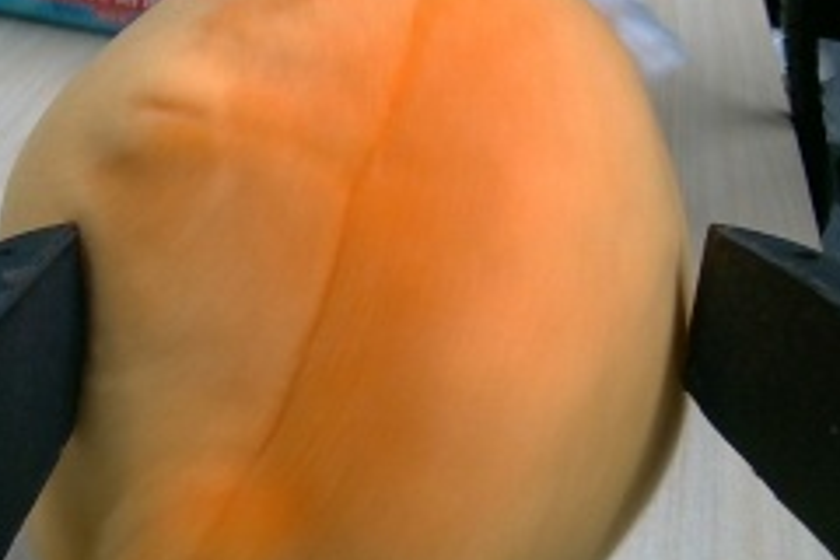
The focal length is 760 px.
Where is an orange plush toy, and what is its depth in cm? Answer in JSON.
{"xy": [351, 155], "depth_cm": 8.2}
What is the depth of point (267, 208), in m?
0.082
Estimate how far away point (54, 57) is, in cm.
26.8
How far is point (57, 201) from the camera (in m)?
0.093
